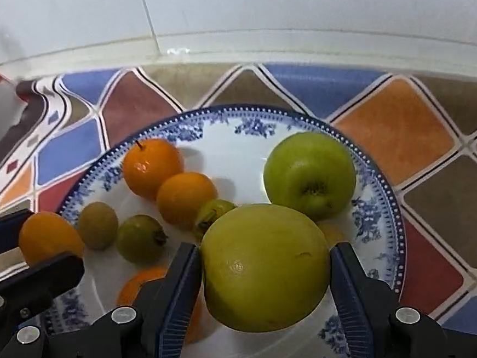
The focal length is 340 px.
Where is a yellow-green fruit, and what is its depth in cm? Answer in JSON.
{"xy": [264, 253], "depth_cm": 10.5}
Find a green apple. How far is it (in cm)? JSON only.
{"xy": [310, 176], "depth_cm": 16.4}
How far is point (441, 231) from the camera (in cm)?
17.4
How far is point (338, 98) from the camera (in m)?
0.231
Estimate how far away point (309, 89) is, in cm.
23.5
